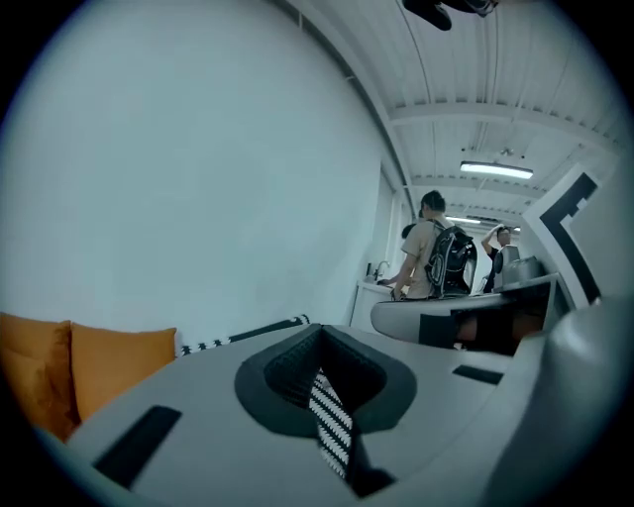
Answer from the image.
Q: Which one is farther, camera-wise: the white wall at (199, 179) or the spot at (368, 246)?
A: the spot at (368, 246)
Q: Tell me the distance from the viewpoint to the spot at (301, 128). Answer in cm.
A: about 71.5 cm
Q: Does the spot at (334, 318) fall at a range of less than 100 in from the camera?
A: yep
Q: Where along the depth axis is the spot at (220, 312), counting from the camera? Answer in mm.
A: about 542 mm
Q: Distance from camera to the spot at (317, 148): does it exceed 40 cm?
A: yep
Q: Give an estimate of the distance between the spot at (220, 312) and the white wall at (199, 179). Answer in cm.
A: about 53.1 cm
